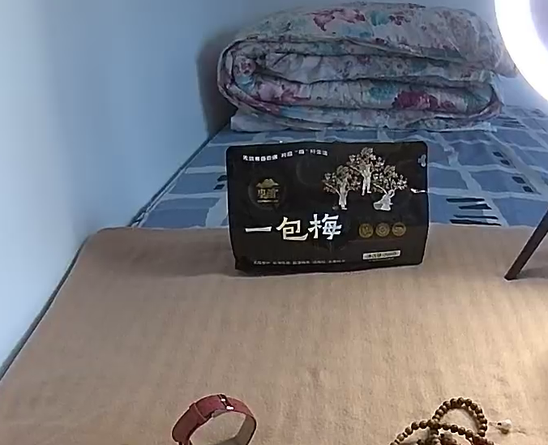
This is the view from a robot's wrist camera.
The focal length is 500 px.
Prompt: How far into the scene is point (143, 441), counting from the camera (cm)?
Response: Roughly 38.0 cm from the viewpoint.

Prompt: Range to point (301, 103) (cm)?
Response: Maybe 123.6 cm.

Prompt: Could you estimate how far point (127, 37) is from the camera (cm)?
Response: The depth is 82.3 cm.

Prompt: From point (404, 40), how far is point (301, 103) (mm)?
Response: Close to 299 mm.

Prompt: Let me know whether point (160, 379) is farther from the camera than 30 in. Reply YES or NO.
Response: NO.

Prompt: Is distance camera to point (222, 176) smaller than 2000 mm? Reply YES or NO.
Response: YES.

